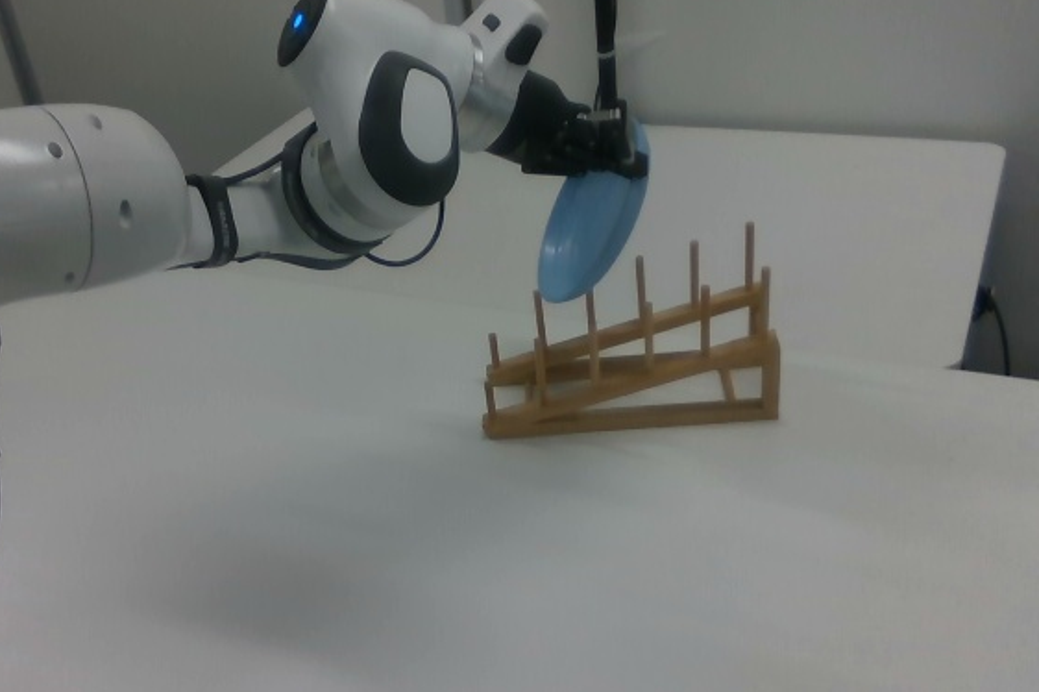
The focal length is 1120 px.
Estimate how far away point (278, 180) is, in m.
0.858
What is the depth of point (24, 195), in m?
0.602
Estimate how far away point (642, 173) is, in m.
1.014
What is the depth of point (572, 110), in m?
0.927
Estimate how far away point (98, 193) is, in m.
0.626
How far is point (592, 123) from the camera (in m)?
0.935
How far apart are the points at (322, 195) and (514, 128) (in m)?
0.179
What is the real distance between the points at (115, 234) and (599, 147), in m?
0.476
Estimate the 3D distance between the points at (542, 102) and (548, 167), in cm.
10.9
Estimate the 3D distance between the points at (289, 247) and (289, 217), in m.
0.023
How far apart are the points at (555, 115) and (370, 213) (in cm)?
20.0
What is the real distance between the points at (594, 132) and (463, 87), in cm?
14.2
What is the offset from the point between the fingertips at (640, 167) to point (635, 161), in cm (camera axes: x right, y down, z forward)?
-0.9, 0.0, -2.6
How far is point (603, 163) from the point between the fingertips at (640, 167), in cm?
4.5
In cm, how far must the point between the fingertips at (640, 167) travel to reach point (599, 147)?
7.0
